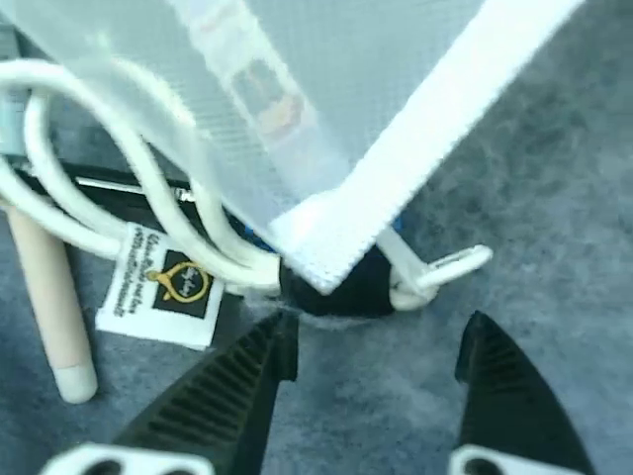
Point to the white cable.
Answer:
[149, 189]

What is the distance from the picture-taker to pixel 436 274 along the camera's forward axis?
0.110 meters

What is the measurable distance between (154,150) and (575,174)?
0.113m

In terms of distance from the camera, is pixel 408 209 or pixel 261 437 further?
pixel 408 209

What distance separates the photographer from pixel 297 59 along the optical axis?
0.114 m

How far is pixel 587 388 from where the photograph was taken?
0.128 meters

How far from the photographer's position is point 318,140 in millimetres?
118

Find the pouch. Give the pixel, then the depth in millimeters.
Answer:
(326, 110), 117 millimeters

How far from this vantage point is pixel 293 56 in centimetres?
11.4

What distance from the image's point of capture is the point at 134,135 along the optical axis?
112 millimetres

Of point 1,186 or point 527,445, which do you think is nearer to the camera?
point 527,445

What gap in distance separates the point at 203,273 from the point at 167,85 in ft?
0.170

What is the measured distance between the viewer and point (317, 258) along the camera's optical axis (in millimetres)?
84

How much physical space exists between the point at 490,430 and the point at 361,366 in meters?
0.059

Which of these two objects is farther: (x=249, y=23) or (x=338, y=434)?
(x=338, y=434)

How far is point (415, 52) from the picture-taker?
0.360 ft

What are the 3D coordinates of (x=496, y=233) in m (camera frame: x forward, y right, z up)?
(0.119, 0.045, 0.001)

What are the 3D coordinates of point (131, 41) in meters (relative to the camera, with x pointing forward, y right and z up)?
(0.119, -0.052, 0.052)

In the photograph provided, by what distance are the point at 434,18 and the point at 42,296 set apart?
136 millimetres
